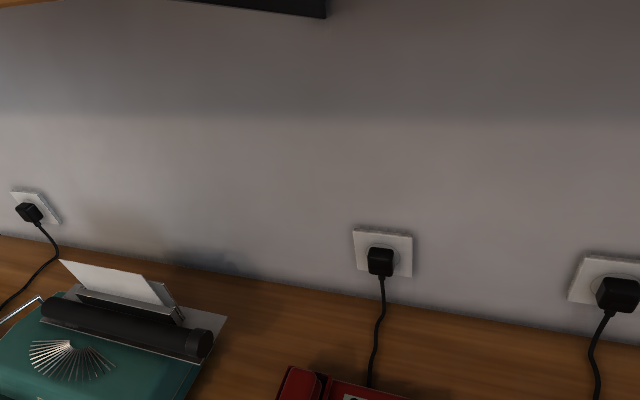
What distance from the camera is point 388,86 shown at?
39.1cm

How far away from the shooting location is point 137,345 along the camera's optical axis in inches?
20.46

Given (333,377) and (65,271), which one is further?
(65,271)

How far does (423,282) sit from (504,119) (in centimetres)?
28.3

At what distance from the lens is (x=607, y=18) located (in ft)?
0.982

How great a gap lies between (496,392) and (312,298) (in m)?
0.301

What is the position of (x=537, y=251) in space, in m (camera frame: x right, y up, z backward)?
(0.270, -0.064, -0.465)

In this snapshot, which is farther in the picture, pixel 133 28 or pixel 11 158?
pixel 11 158

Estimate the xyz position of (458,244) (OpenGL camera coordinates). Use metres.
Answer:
(0.184, -0.059, -0.498)

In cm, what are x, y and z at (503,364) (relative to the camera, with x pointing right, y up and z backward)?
(25.2, -22.6, -51.5)

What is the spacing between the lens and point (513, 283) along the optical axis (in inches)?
20.15

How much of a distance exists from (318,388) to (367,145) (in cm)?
30.5

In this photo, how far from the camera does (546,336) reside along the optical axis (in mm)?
536

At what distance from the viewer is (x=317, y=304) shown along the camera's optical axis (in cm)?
63.6

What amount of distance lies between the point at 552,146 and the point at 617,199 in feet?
0.309

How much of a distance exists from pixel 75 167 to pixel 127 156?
0.461ft

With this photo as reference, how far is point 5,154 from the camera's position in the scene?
0.705m

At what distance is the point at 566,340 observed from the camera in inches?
20.76

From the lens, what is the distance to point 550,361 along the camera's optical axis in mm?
509

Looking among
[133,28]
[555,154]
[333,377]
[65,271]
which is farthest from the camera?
[65,271]

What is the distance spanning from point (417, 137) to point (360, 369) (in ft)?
1.113

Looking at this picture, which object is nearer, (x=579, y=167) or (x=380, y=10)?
(x=380, y=10)

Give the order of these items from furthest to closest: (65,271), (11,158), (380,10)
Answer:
(65,271) → (11,158) → (380,10)
